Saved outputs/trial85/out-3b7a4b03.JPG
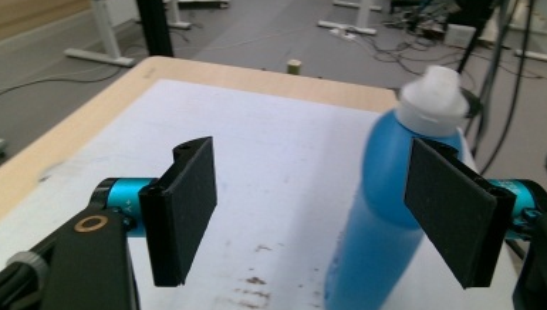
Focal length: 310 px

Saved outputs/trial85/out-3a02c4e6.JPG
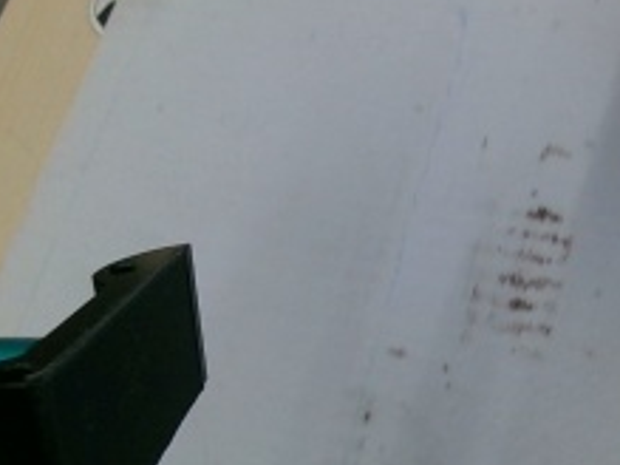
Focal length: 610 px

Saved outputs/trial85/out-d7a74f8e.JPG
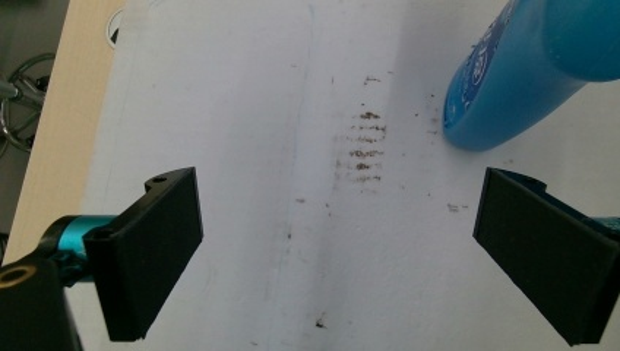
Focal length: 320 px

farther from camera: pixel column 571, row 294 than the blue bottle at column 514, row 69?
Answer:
no
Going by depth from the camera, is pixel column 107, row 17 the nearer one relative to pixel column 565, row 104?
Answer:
no
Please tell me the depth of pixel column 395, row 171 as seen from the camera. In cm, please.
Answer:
26.4
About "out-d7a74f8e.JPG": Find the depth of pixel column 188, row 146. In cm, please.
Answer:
29.4
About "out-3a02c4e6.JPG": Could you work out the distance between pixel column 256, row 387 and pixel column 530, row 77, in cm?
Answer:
20.2
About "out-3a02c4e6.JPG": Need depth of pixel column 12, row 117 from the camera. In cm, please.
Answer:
39.1
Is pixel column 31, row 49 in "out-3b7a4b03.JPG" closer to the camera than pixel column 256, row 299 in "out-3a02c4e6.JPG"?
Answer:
no
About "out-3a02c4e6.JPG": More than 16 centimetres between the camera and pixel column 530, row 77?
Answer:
yes
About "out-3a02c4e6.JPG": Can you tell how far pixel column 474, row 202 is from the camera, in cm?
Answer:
28.8
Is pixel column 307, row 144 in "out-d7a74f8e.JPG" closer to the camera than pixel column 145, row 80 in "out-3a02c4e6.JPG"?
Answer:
yes
